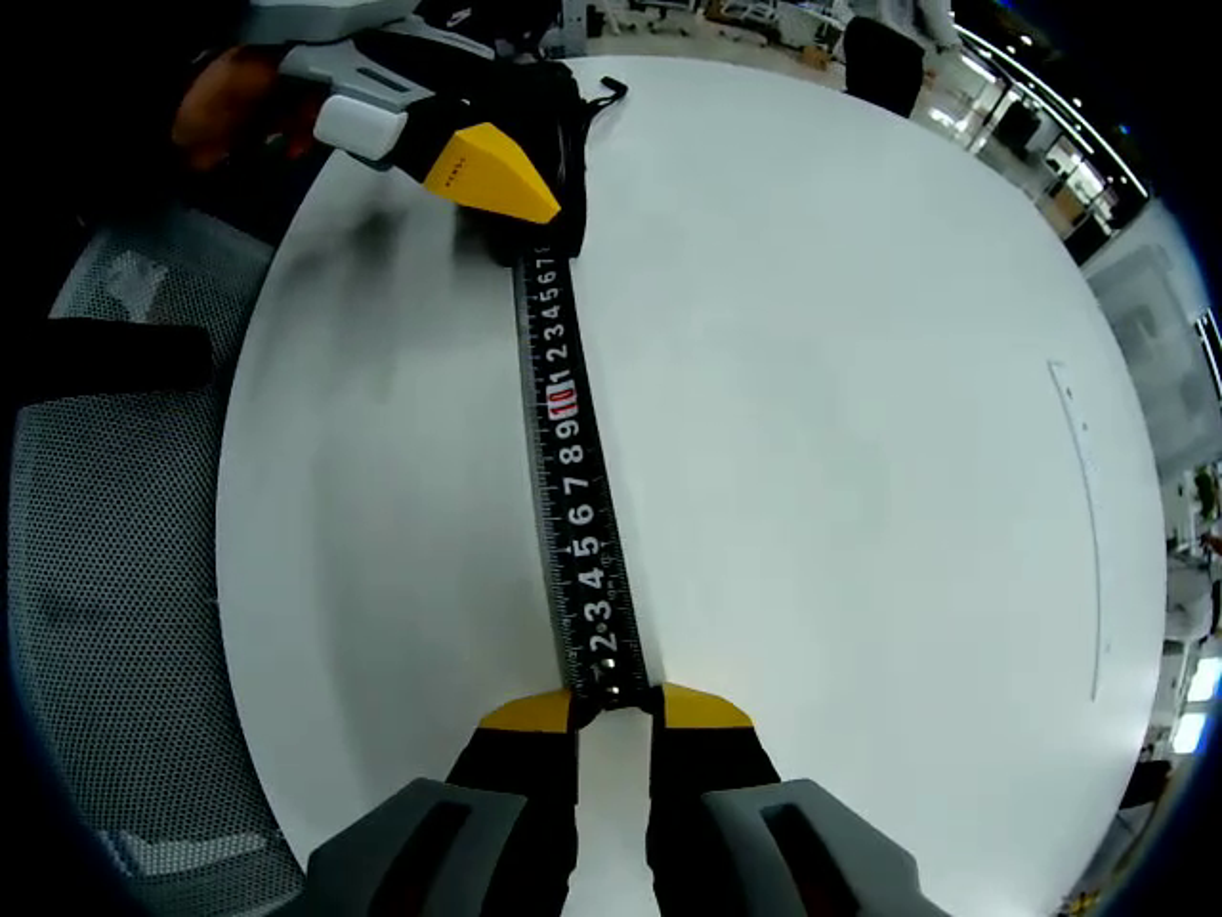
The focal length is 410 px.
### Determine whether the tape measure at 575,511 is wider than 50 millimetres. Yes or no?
No.

